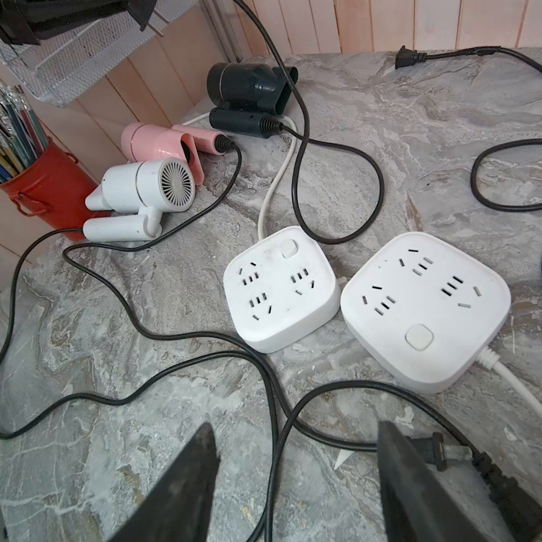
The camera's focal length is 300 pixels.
Q: If a detector's box for the black plug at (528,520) landed squarely on the white square power strip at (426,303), is the box displaced to the left or right of where it belongs?
A: left
Q: Working rightmost-first in the camera view, which should be grasped before the other, the white square power strip or the black plug?
A: the black plug
